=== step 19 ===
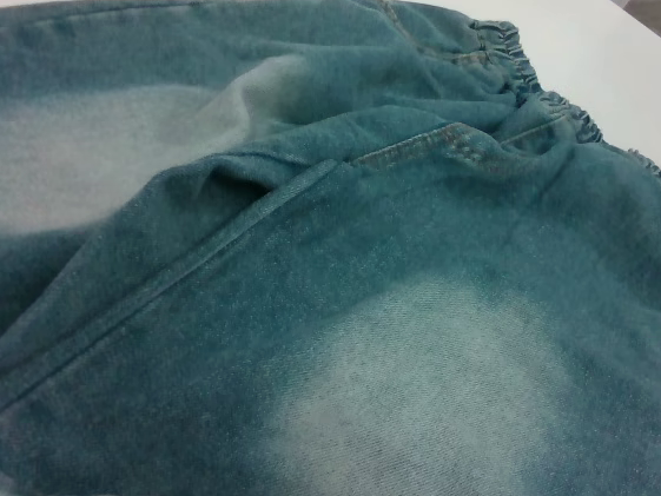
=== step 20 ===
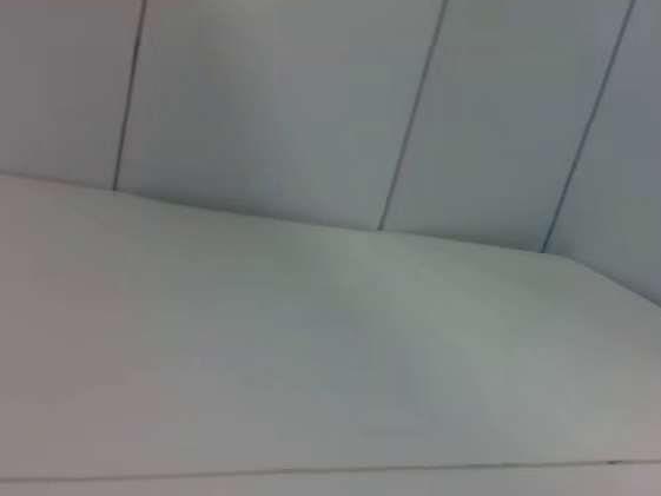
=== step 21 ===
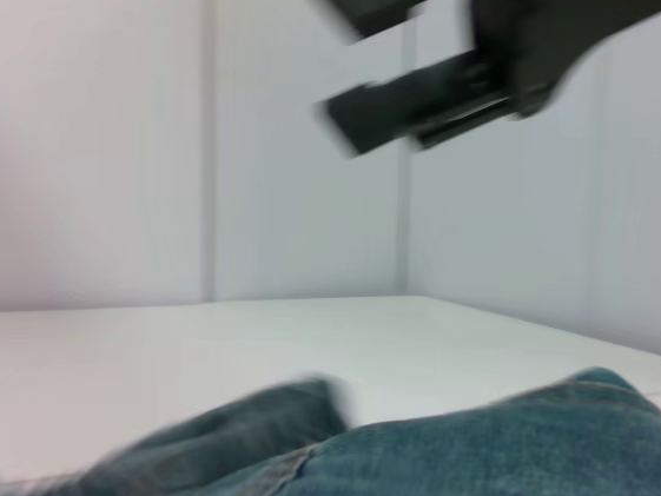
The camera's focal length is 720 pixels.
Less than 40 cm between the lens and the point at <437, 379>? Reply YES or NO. NO
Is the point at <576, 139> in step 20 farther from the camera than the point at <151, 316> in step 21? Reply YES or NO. YES
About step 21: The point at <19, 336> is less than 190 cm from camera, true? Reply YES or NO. YES
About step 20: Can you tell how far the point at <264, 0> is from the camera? About 91.6 cm
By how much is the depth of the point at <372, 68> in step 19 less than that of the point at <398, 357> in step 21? 33.4 cm
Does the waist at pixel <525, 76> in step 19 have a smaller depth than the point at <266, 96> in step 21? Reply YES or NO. YES
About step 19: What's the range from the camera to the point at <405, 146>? About 35.3 cm
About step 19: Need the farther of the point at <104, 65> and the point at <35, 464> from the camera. The point at <104, 65>
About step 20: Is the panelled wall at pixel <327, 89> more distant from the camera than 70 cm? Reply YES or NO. YES
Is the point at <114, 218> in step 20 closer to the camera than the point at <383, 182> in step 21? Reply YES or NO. YES
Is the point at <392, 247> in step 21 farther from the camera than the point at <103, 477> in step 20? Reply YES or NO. YES
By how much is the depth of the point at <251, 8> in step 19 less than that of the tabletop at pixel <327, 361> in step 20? 18.2 cm
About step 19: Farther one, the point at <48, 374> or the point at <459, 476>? The point at <459, 476>
